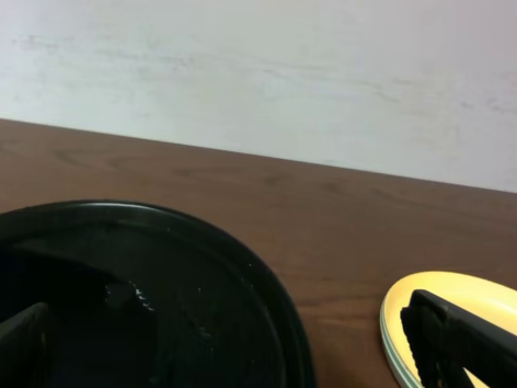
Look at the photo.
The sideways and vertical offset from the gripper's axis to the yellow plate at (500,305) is 0.258 meters to the right and 0.156 meters down.
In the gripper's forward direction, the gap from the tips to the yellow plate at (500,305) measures 0.184 meters.
